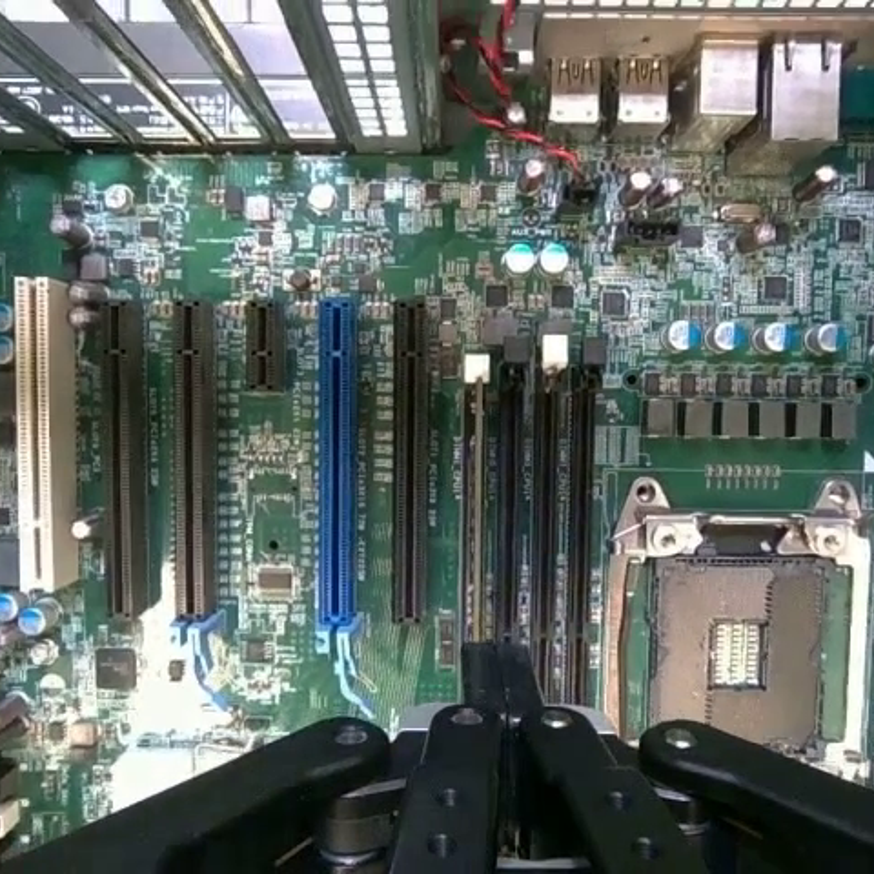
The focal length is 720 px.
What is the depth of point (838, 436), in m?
0.199
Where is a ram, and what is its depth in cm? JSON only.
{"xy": [481, 528], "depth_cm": 20.7}
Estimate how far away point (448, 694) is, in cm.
21.0
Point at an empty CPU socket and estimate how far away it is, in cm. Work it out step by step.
Pixel: (734, 638)
Edge pixels: (655, 646), (819, 653)
Size in pixels = √((819 − 655)² + (653 − 646)²) = 164 px
Actual size ≈ 4.8 cm
Depth = focal length × actual size / size in pixels = 720 × 4.8 / 164 = 21.1 cm
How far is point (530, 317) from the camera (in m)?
0.205
